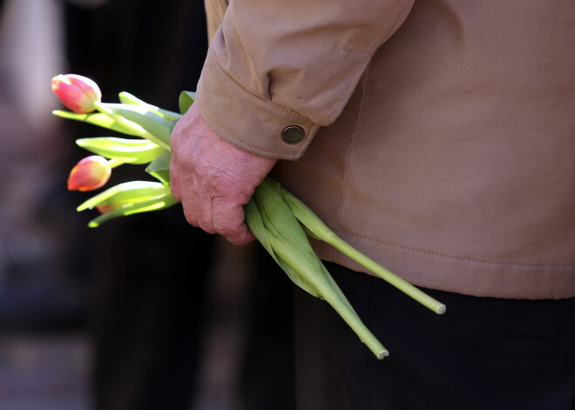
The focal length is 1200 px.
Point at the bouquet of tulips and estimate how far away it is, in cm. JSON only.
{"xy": [261, 210], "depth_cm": 103.7}
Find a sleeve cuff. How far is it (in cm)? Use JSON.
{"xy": [250, 117], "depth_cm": 95.1}
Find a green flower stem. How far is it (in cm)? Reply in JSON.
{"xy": [355, 252], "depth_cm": 97.2}
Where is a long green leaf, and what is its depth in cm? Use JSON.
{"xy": [125, 192], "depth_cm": 110.8}
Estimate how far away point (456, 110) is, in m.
0.94
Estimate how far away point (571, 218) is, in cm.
96.3
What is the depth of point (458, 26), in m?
0.93
